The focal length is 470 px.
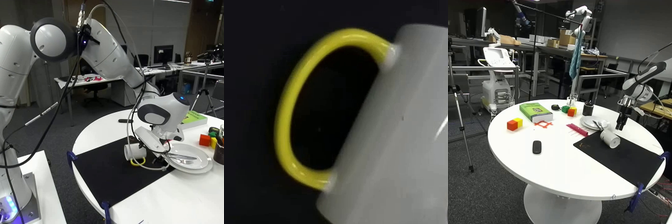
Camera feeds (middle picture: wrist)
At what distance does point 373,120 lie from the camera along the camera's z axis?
0.729 feet

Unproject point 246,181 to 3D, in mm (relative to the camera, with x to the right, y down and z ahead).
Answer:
(-44, 34, 230)

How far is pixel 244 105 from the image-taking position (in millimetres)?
219

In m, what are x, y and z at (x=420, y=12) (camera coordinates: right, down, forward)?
(0.042, -0.052, 0.265)

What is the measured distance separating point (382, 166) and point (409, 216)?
0.023 meters

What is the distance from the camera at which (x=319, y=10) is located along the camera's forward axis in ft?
0.751

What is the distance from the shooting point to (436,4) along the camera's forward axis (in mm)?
270

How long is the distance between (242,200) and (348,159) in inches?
2.24

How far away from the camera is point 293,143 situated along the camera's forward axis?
0.787 feet

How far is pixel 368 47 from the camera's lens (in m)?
0.222

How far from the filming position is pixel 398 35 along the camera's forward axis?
234 mm

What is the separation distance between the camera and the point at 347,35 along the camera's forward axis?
220 mm

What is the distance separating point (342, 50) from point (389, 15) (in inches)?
1.25

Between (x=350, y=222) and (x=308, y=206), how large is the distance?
49 millimetres

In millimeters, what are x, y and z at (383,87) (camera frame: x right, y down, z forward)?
(20, -11, 224)

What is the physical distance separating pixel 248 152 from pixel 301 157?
0.031 meters

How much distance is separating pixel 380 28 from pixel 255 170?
9.7cm

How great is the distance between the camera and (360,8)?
0.243 metres
